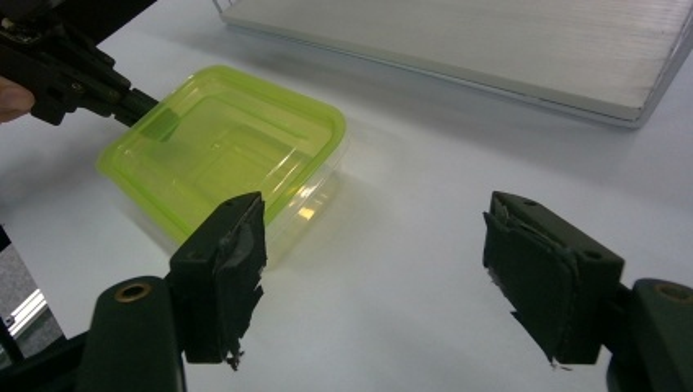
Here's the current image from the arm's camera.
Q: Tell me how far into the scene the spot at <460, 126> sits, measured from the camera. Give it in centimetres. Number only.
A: 23.9
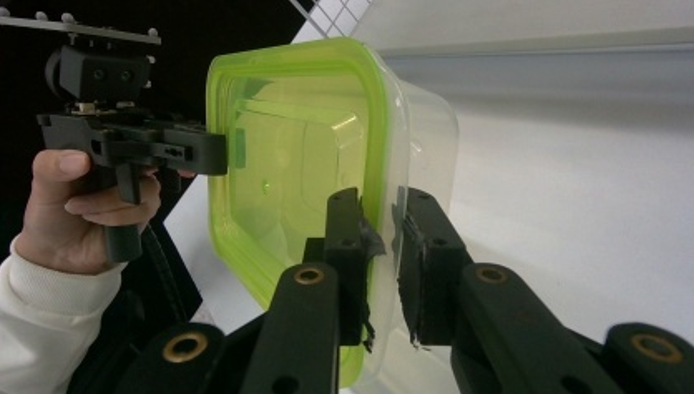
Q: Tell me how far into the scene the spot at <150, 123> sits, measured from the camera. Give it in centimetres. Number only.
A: 24.2
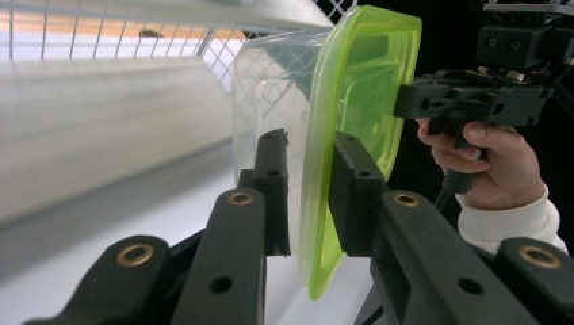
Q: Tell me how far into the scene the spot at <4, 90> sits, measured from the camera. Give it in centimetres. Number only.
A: 26.7
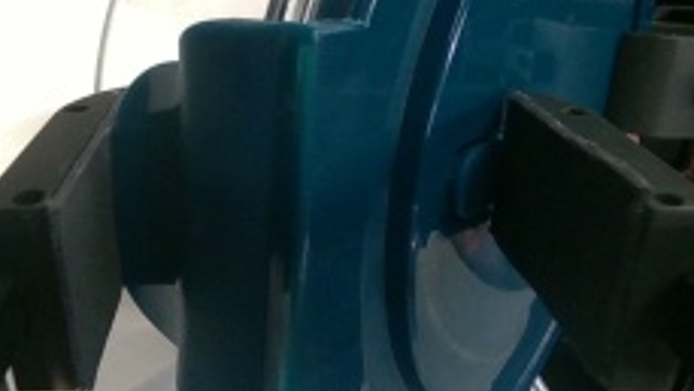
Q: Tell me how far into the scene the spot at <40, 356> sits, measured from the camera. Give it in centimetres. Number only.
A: 7.7
